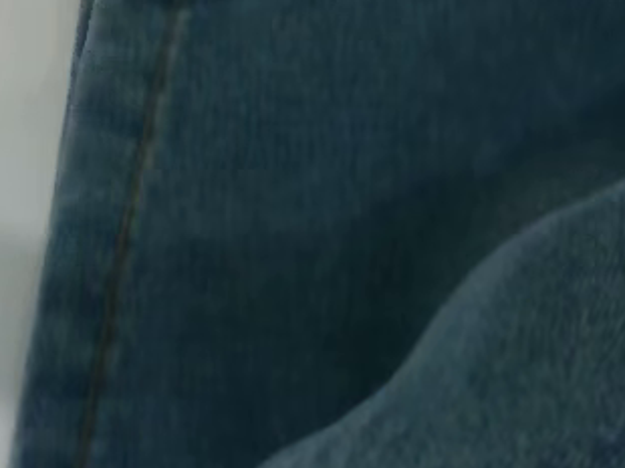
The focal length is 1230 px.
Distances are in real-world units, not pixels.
Now find how far the spot at pixel x=109, y=279 is from the spot at pixel x=79, y=267. A rough figure will do.
roughly 7 millimeters

Estimate the real-world distance between the spot at pixel x=146, y=343 and the spot at pixel x=301, y=374. A rough figure will do.
Close to 33 millimeters.

From where this photo was taken, how far away is the spot at pixel x=41, y=17? A rough figure will do.
Estimated at 264 millimeters.

Guess how far the spot at pixel x=79, y=267 is from the lens. A rough figure will do.
I'd estimate 252 millimeters.

